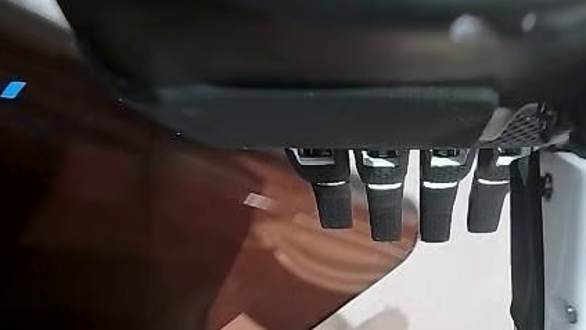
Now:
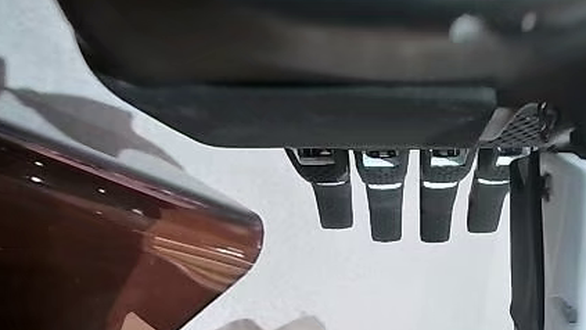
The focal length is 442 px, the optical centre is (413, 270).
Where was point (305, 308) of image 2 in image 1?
[389, 301]
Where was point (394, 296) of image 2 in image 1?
[473, 286]
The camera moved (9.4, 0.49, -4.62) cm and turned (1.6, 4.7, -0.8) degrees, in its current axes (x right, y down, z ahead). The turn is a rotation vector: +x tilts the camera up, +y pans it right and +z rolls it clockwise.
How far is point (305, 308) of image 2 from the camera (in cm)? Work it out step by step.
Same point in image 1: (389, 301)
Lens distortion: small
Corrected for the turn = (389, 301) rotated by (-1.6, -4.7, 0.8) degrees = (352, 313)
Parallax in x = 352 − 305 = 47 px
Pixels from centre = 352 − 413 = -61 px
Depth = (focal length × move right − pixels from centre × move ahead) ÷ parallax = (442 × 9.4 − (-61) × (-4.62)) ÷ 47 = (4154.8 − 281.82) ÷ 47 = 3872.98 ÷ 47 = 82.4 cm
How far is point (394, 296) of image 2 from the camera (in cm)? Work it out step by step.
Same point in image 1: (473, 286)
Lens distortion: small
Corrected for the turn = (473, 286) rotated by (-1.6, -4.7, 0.8) degrees = (436, 299)
Parallax in x = 436 − 394 = 42 px
Pixels from centre = 436 − 413 = 23 px
Depth = (focal length × move right − pixels from centre × move ahead) ÷ parallax = (442 × 9.4 − 23 × (-4.62)) ÷ 42 = (4154.8 − (-106.26)) ÷ 42 = 4261.06 ÷ 42 = 101.5 cm
